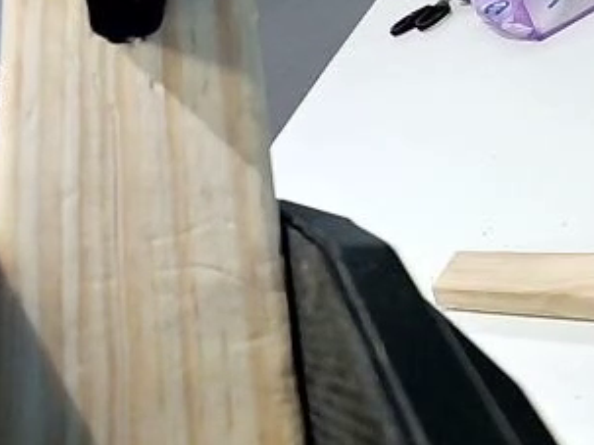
[request] What's the spatial distance between the leg near (132,300) and pixel (334,287), in millimeters? Tell me briefly.
[reply] 27 mm or so.
[request] What's the range from the camera to pixel (185,24), in millimeters? Tell me briefly.
[reply] Depth: 89 mm.
[request] What's the z-distance of the leg near (132,300) from the camera, in millimeters? Tell me briefly.
[reply] About 76 mm.
[request] Pixel (559,36) nearer to the lens than pixel (236,316)? Reply YES or NO.
[reply] NO
[request] Pixel (22,71) — depth, in millimeters? Answer in a sentence.
[reply] I'd say 84 mm.
